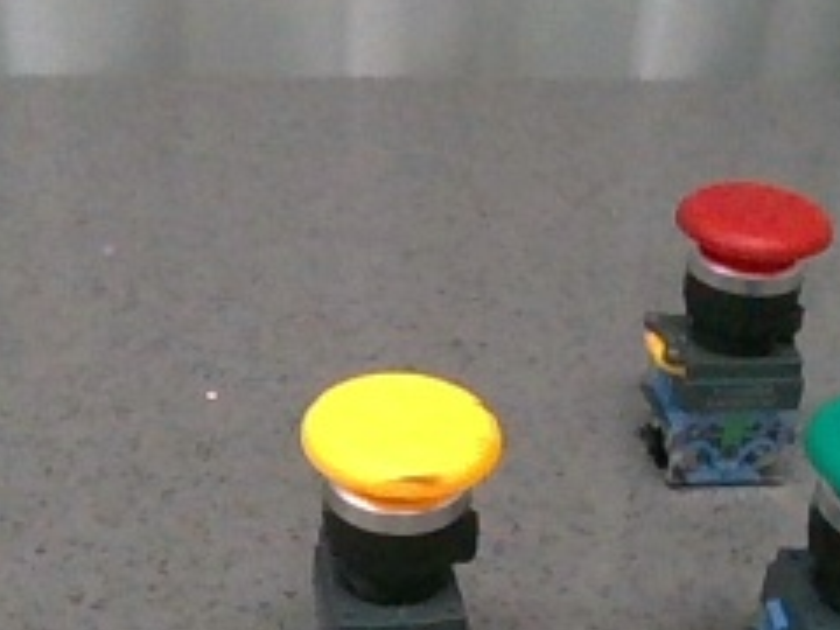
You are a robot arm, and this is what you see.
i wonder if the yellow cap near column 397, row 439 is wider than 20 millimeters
yes
